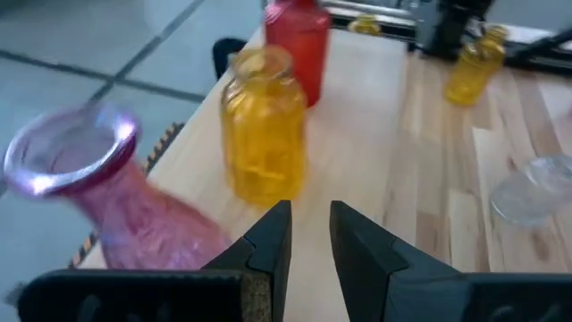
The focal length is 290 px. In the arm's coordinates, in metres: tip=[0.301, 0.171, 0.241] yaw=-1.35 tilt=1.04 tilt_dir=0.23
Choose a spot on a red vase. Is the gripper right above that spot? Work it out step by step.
Red vase: pixel (297, 19)
Where the gripper would land: (307, 294)
Offset right in the image ≈ -0.002 m
Offset up in the image ≈ 0.181 m
Image right, in the arm's axes = (cos(yaw), sin(yaw)) = (cos(-1.35), sin(-1.35)) = (0.219, -0.976)
Image up, in the arm's axes = (-sin(yaw), cos(yaw)) = (0.976, 0.219)
Move = offset right × image right + offset up × image up = -0.002 × (0.219, -0.976) + 0.181 × (0.976, 0.219) = (0.176, 0.042) m
Goal = tip + move = (0.301, 0.171) + (0.176, 0.042) = (0.477, 0.213) m
Length of the move = √(0.176² + 0.042²) = 0.181 m
Lined up (within 0.02 m)? 0.181 ≥ 0.02, so no
